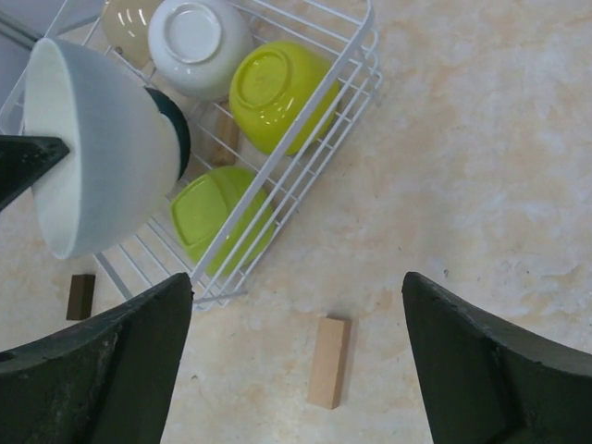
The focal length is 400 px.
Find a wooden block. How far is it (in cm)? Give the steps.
Position in the image: (327, 374)
Opposite edges: (322, 406), (335, 319)
Span in the image = √((335 - 322)² + (406 - 319)²) = 88 px
Physical span ≈ 7.4 cm
Distance from the camera = focal length · physical span / span in the image = 400 · 7.4 / 88 = 33.6 cm
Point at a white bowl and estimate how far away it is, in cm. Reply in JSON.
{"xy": [202, 45], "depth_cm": 39.3}
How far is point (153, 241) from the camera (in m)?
0.497
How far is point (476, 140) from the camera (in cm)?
34.5
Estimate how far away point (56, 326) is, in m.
0.547
